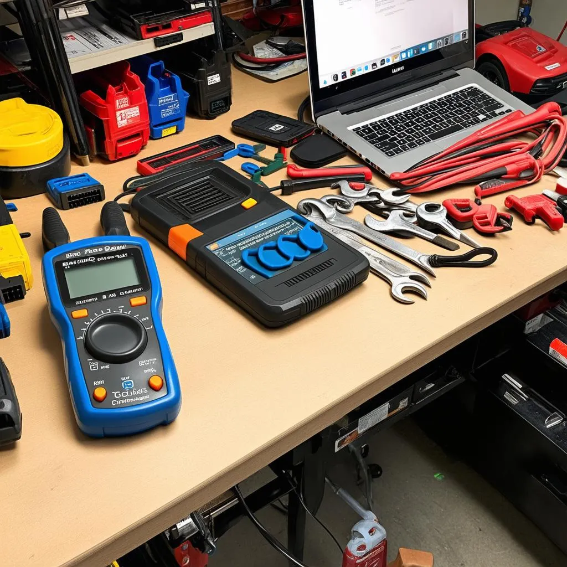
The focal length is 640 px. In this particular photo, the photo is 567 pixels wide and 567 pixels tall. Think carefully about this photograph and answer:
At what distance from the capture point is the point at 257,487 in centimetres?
139

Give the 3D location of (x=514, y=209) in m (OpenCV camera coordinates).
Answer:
(0.34, -0.11, 0.96)

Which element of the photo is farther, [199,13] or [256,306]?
[199,13]

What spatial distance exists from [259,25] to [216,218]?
84 centimetres

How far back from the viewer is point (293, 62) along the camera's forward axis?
1361 mm

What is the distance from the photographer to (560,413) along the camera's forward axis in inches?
44.9

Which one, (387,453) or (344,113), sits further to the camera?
(387,453)

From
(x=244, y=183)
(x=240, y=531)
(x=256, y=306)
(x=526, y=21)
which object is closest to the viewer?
(x=256, y=306)

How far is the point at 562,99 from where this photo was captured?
1.20 m

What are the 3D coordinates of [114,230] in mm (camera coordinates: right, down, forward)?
(-214, -67, 814)

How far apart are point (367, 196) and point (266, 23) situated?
74 centimetres

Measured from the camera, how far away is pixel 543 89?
1.21 meters

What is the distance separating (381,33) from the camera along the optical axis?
1.13 meters

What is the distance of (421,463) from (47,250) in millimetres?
947

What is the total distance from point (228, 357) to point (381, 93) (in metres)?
0.66

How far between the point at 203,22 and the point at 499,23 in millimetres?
703

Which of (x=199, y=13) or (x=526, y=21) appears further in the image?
(x=526, y=21)

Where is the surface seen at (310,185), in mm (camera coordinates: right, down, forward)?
(41, -151, 989)

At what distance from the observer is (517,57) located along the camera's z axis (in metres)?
1.23

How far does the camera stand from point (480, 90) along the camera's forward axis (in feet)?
3.91

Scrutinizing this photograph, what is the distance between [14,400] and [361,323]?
1.27 ft

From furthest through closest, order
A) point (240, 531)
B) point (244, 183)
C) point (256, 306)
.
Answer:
1. point (240, 531)
2. point (244, 183)
3. point (256, 306)

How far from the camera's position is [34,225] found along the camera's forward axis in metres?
0.91
